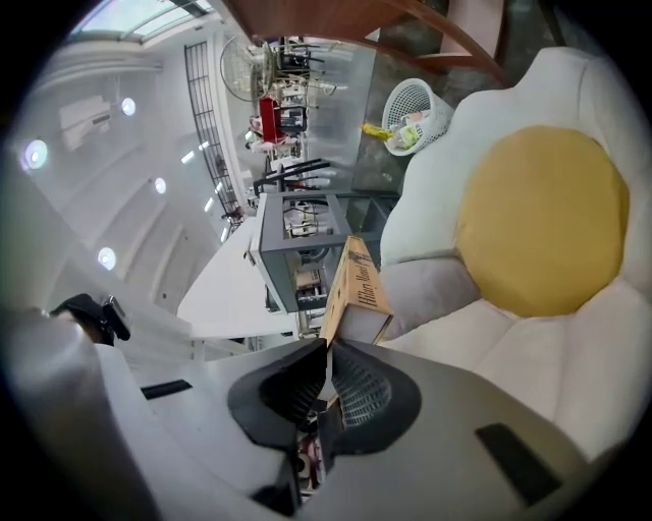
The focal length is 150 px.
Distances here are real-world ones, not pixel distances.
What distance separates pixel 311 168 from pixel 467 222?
4.140ft

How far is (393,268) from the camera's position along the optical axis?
492mm

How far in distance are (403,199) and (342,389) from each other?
0.536 m

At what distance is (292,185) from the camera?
177.3 centimetres

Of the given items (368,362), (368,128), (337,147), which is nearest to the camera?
(368,362)

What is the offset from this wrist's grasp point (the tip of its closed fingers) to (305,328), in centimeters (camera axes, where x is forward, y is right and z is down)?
(161.5, -26.8, 71.9)

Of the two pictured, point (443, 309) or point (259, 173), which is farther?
point (259, 173)

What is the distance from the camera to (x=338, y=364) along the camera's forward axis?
94 millimetres

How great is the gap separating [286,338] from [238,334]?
2692mm

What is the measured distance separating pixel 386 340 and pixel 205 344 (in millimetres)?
3605

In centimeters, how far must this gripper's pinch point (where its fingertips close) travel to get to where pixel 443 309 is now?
36.8

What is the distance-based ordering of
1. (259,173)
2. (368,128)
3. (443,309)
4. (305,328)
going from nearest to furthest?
(443,309) → (368,128) → (259,173) → (305,328)

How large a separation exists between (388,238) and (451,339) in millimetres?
375

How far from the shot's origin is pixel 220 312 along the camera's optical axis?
2.523m

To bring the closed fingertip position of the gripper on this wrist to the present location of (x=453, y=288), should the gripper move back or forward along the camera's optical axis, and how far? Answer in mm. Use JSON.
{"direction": "forward", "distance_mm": 221}

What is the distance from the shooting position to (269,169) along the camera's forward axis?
1.254 metres

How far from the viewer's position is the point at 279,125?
2279mm

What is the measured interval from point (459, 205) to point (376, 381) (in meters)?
0.452

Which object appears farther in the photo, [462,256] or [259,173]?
[259,173]

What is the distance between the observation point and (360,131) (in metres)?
0.601

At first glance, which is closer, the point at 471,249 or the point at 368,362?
the point at 368,362

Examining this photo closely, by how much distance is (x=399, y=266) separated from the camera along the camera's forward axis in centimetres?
47.8

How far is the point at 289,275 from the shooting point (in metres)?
0.691

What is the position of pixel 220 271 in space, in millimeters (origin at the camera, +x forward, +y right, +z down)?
(3332, -2646, 210)

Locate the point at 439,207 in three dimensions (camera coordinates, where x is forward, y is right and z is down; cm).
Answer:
(35.8, 30.6, -15.4)

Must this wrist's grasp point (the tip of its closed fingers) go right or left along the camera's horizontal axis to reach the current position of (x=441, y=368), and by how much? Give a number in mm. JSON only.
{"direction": "right", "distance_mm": 64}

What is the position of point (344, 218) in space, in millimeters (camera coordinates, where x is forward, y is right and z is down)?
(659, 72, -195)
